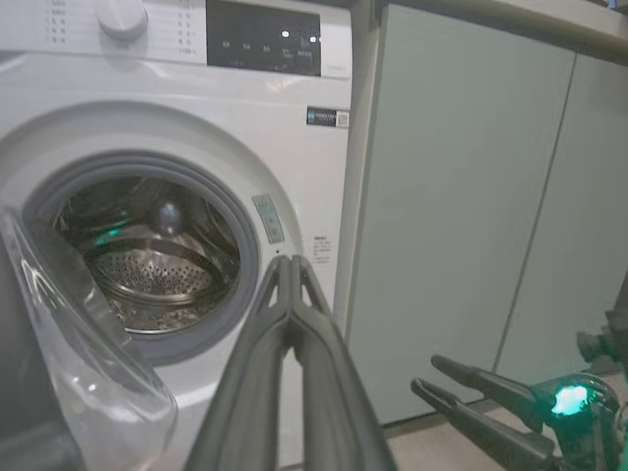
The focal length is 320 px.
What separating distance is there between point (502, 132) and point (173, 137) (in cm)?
55.3

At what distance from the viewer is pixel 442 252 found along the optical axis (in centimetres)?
60.8

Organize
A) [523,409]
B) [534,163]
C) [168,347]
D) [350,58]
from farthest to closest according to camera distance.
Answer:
1. [534,163]
2. [168,347]
3. [350,58]
4. [523,409]

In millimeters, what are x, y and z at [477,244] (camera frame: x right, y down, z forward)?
(316, 18, 637)

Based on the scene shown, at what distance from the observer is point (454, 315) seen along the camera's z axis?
0.680 m

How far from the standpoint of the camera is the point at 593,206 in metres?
0.744

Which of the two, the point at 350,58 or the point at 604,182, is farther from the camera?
the point at 604,182

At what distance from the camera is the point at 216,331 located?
1.696 ft

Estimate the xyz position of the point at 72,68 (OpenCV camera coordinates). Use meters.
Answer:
(-0.272, -0.189, 0.337)

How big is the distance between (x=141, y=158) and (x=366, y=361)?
0.527 m

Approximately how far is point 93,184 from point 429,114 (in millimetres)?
501

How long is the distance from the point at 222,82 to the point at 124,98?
0.117 metres

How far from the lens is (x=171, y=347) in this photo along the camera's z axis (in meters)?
0.511

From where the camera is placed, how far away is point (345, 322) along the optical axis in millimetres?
593

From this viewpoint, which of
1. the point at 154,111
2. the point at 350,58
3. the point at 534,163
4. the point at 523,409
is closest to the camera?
the point at 523,409

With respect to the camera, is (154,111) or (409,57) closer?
(154,111)

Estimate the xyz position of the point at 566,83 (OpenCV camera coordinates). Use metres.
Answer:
(0.481, -0.290, 0.609)

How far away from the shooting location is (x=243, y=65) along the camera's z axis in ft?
1.302

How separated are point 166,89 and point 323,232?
0.941 ft

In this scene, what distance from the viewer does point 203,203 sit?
1.468ft

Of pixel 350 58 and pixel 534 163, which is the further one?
pixel 534 163

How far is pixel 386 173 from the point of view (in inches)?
20.19

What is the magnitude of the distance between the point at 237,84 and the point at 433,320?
55.8 centimetres
